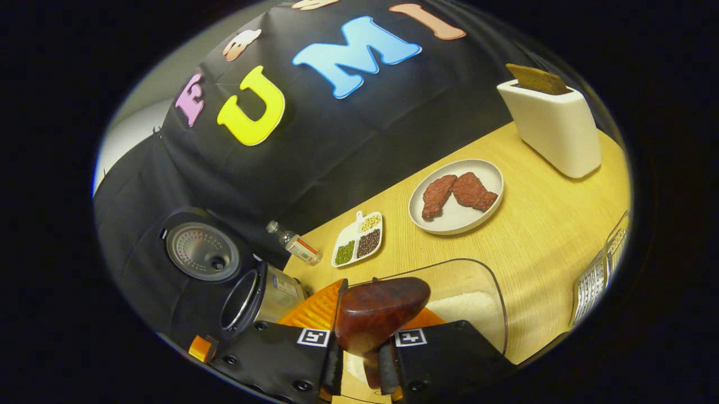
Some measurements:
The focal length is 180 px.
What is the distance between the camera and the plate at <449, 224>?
About 30.0 centimeters.

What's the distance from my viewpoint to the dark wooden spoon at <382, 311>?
About 5.3 centimeters.

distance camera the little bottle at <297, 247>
About 50.5 centimeters.

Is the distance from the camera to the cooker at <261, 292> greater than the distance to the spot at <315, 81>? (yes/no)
No.

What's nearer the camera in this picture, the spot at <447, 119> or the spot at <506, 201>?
The spot at <506, 201>.

